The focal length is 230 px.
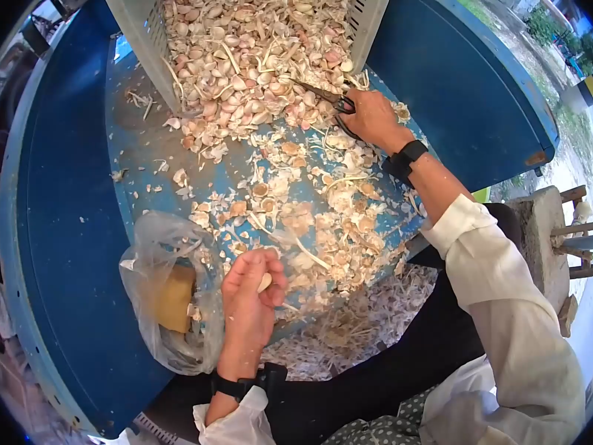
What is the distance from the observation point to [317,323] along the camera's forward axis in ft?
1.664

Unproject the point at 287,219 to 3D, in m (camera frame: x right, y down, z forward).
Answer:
(-0.014, -0.005, 0.348)

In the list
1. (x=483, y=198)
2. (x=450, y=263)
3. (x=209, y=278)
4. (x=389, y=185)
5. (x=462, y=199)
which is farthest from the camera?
(x=483, y=198)

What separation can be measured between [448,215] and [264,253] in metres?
0.221

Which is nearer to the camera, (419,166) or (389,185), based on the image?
(419,166)

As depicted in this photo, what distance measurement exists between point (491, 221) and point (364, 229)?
19.5 cm

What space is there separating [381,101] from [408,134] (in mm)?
66

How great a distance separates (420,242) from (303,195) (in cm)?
21.6

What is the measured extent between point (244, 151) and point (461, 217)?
338 mm

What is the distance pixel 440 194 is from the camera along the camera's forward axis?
0.817 ft

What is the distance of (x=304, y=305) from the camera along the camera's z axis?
31.3 cm

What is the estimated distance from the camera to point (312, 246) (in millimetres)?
345

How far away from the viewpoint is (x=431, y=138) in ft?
1.248

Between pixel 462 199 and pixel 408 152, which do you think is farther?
pixel 408 152

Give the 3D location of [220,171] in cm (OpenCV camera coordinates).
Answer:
(-12.7, -8.6, 36.2)

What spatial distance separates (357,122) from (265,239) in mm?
230

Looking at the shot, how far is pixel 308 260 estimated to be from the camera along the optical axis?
0.332 m

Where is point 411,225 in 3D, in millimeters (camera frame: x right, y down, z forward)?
(196, 5, 356)

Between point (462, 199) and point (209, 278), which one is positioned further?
point (209, 278)

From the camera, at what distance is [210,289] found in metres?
0.330

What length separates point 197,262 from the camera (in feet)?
1.063

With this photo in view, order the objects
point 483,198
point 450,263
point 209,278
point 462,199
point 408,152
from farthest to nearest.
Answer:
point 483,198 > point 209,278 > point 408,152 > point 450,263 > point 462,199

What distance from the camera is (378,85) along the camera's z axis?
1.314ft
